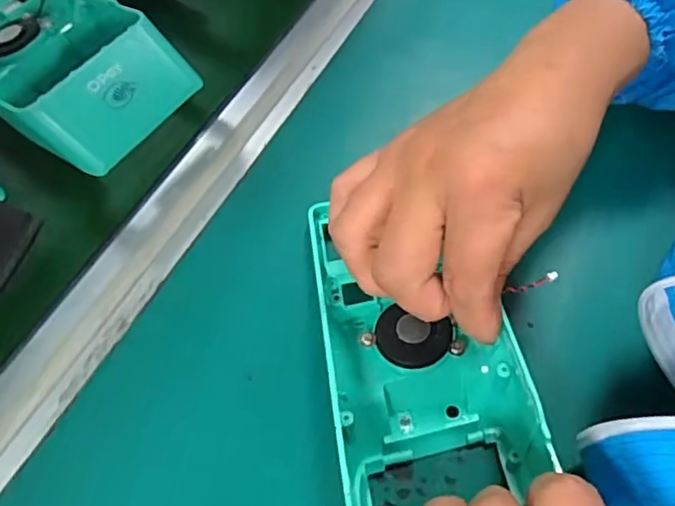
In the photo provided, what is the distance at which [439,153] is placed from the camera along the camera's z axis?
211 mm

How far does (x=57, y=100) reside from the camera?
0.30 m

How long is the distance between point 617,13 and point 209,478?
27.4 centimetres

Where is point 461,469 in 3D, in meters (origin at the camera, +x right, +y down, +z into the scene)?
(0.058, 0.095, 0.271)

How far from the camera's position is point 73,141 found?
1.023 feet

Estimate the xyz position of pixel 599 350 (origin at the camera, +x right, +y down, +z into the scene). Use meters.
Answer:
(0.133, 0.049, 0.283)

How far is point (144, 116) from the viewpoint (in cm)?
32.5

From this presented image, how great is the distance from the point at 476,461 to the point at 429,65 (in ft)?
0.76

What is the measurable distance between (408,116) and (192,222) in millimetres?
139

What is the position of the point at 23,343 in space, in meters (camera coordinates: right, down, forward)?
(-0.142, 0.038, 0.313)

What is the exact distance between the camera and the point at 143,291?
314 mm

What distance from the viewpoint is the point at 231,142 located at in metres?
0.35

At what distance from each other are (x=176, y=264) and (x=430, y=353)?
138 millimetres

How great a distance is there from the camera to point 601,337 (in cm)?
28.5

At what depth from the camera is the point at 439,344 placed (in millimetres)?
267

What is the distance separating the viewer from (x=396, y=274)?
0.22 m

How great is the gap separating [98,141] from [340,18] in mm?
166
